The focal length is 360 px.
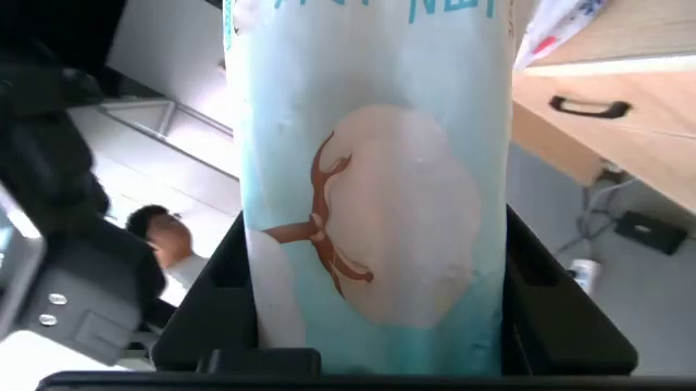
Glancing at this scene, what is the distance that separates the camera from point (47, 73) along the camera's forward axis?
8.91 inches

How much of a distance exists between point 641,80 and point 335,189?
1.244ft

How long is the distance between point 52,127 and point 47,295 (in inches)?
4.37

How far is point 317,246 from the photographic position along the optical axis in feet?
0.25

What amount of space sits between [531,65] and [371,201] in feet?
1.50

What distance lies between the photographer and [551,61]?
0.41m

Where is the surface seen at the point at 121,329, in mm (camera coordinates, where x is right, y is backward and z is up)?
(-155, -242, -94)

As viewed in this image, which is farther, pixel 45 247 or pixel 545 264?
pixel 45 247

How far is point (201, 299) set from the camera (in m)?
0.08

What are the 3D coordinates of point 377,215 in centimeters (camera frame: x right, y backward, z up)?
(0.7, -7.5, -0.5)

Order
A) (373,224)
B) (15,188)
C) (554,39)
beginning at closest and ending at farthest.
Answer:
(373,224)
(15,188)
(554,39)

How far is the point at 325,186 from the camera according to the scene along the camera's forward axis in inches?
2.96

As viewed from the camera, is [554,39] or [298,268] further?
[554,39]

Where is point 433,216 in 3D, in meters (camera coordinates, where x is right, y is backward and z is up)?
(0.018, -0.075, -0.005)

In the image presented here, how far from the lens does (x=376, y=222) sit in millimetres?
75

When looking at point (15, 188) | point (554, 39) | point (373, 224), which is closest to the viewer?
point (373, 224)

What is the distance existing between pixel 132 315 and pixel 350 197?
0.24 metres

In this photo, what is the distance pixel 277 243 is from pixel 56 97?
9.46 inches

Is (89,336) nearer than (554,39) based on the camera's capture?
Yes

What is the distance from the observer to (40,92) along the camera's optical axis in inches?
8.62

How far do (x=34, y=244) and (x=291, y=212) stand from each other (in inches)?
9.02

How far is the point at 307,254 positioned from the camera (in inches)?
2.99

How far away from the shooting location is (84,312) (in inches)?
9.33
